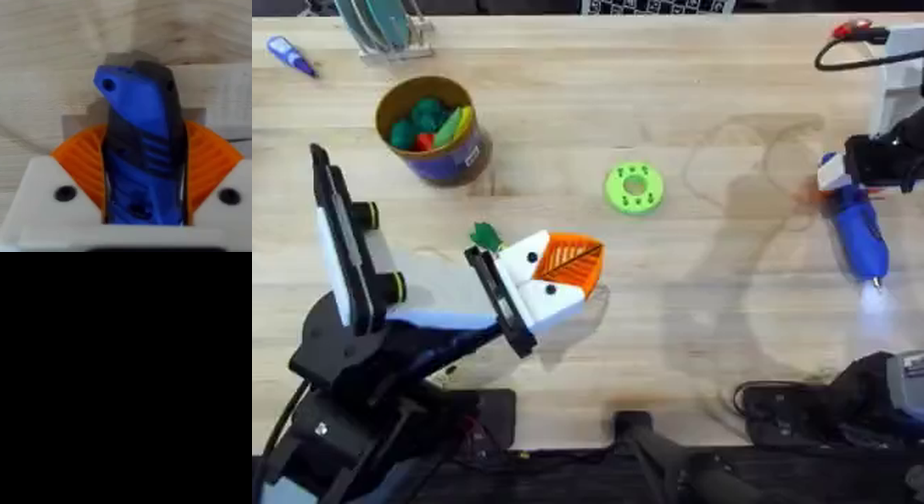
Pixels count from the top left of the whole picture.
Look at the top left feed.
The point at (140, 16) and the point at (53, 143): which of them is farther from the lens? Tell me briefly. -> The point at (53, 143) is the more distant one.
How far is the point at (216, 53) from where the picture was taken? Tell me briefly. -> 0.179 meters from the camera.
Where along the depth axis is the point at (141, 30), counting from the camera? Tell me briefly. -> 0.172 meters from the camera.
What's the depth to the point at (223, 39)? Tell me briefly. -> It's 0.175 meters away.
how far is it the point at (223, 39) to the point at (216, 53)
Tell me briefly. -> The distance is about 0.009 meters.
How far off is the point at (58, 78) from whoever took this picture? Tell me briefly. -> Looks like 0.183 meters.
